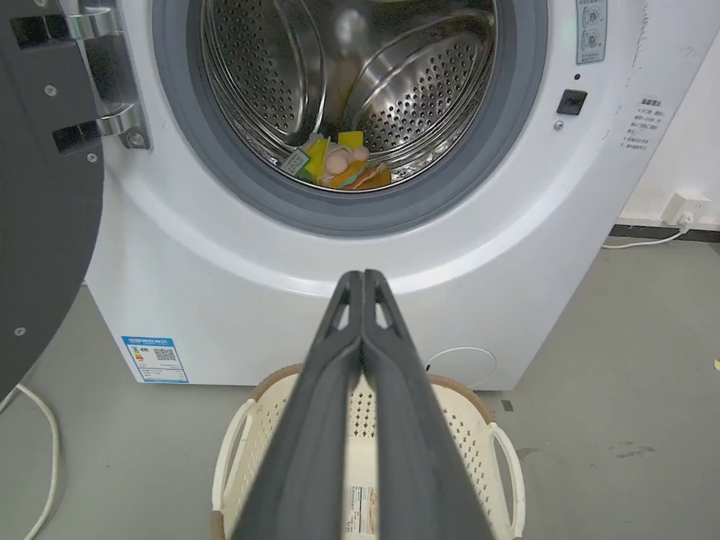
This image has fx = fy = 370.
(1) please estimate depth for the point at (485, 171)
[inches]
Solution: 14.8 in.
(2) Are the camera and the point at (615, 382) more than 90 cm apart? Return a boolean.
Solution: False
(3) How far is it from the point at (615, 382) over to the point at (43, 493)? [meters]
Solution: 0.932 m.
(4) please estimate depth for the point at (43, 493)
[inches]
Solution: 18.9 in.
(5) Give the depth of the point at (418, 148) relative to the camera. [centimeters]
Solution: 69.9 cm.
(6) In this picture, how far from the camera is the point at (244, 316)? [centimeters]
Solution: 48.6 cm.
